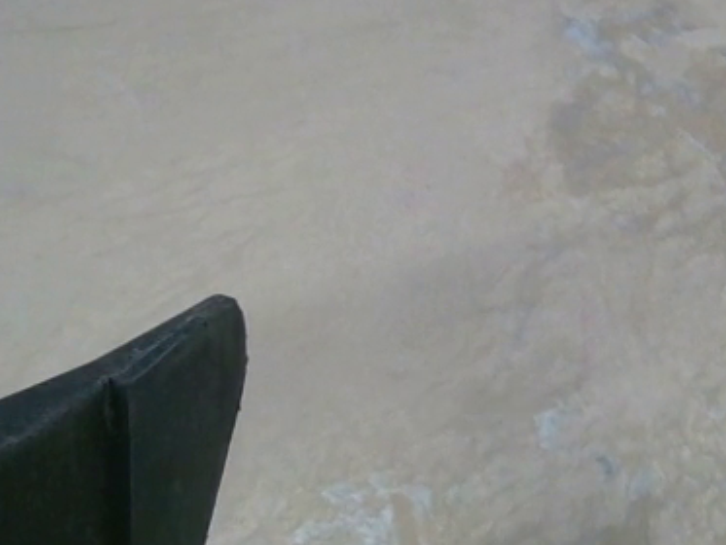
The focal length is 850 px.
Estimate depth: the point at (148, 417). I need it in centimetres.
11.5 cm

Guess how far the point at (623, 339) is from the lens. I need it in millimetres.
227 mm

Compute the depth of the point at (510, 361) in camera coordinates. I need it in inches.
9.0 in

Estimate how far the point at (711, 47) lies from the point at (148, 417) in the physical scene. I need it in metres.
0.235 m

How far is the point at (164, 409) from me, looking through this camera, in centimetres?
12.1 cm

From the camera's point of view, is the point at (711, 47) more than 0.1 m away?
yep

